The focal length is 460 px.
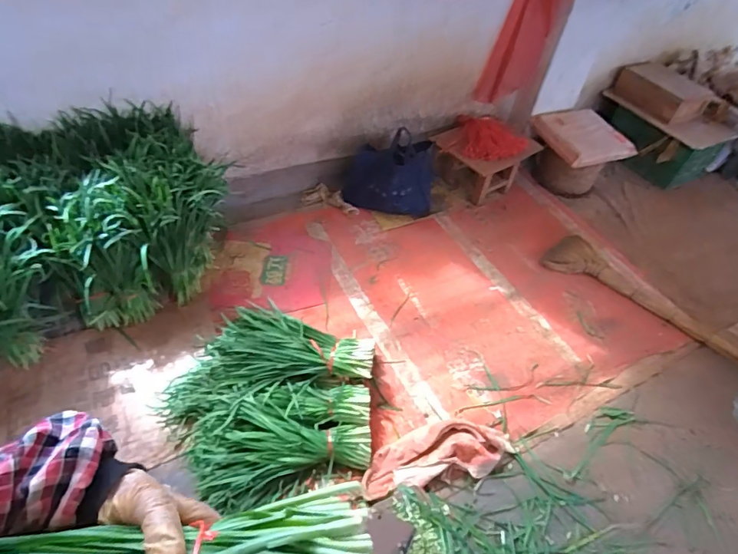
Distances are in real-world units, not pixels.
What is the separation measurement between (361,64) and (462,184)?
24.94 inches

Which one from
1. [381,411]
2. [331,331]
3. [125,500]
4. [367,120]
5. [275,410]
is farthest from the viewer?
[367,120]

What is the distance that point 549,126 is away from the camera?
1934 millimetres

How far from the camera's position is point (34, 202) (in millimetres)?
1195

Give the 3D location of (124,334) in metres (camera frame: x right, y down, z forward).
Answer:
(-0.747, 0.177, 1.411)

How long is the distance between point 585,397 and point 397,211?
98.1 cm

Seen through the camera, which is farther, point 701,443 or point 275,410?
point 701,443

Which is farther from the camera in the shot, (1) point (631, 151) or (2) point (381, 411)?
(1) point (631, 151)

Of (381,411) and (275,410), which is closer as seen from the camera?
(275,410)

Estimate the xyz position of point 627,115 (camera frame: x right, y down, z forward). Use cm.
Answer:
(135.5, -84.5, 241.5)

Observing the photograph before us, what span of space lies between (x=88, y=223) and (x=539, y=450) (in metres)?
1.386

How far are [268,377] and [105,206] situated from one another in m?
0.622

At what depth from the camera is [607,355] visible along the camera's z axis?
5.183 feet

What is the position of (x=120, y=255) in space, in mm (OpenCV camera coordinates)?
(-692, -59, 1283)

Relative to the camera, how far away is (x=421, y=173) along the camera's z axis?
1883 millimetres

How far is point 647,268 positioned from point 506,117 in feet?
2.938

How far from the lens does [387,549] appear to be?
3.219 feet

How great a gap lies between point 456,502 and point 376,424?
0.291 meters

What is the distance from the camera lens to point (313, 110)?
1745 millimetres

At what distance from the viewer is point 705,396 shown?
4.890ft

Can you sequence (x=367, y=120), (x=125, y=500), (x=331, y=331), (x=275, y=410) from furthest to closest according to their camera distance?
(x=367, y=120) > (x=331, y=331) > (x=275, y=410) > (x=125, y=500)

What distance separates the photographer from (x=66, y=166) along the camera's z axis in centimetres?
129.8

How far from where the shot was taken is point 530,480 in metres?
1.272
